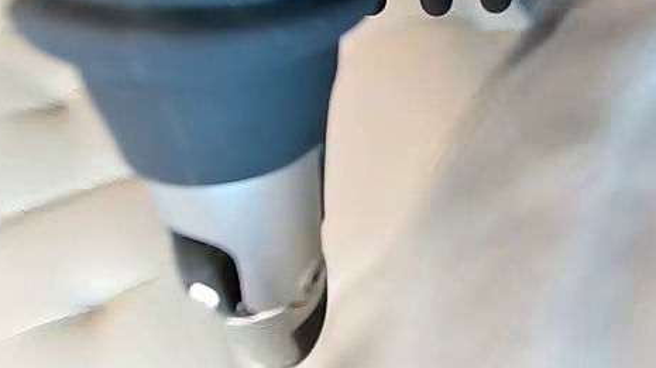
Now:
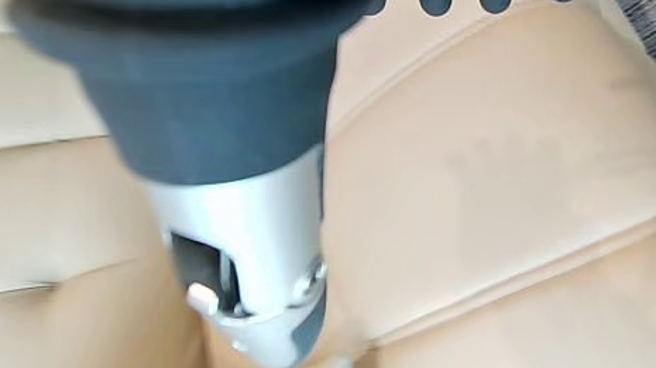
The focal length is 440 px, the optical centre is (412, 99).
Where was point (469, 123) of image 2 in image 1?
[344, 123]
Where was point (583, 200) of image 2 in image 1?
[416, 167]
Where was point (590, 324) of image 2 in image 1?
[426, 252]
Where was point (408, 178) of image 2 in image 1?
hidden
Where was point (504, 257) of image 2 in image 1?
[376, 216]
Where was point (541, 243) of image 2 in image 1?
[394, 202]
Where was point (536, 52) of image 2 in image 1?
[381, 62]
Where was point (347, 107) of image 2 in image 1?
hidden
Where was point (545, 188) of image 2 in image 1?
[393, 162]
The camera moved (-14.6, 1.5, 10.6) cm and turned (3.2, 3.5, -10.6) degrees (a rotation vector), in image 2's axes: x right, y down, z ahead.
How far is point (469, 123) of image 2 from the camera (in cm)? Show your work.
In image 1: (344, 123)
Lens distortion: small
Without the rotation = (344, 123) rotated by (-3.2, -3.5, 10.6) degrees = (310, 132)
Disparity in x = 310 - 469 = -159 px
Pixels from centre = 310 - 412 = -102 px
Depth = (focal length * move right - pixels from centre * move ahead) / disparity = (440 * (-14.6) - (-102) * 10.6) / (-159) = (-6424 - (-1081.2)) / (-159) = -5342.8 / (-159) = 33.6 cm
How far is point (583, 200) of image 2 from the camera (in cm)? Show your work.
In image 1: (416, 167)
Lens distortion: small
Without the rotation = (416, 167) rotated by (-3.2, -3.5, 10.6) degrees = (374, 190)
Disparity in x = 374 - 583 = -209 px
Pixels from centre = 374 - 412 = -38 px
Depth = (focal length * move right - pixels from centre * move ahead) / disparity = (440 * (-14.6) - (-38) * 10.6) / (-209) = (-6424 - (-402.8)) / (-209) = -6021.2 / (-209) = 28.8 cm
